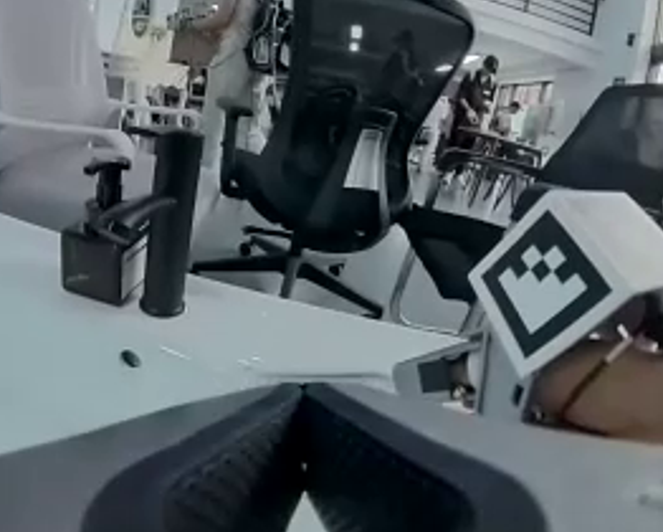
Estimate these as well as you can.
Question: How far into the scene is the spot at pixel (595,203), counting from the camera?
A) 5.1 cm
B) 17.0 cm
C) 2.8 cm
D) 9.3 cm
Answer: B

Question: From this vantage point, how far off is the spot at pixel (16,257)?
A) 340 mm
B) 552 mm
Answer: A

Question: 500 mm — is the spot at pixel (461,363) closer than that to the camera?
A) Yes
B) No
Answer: A

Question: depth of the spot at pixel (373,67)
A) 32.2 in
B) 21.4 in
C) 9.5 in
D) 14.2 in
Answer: A

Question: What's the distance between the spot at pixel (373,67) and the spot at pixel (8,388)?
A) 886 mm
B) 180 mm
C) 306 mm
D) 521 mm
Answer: A

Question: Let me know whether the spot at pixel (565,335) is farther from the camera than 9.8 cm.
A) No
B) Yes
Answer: B

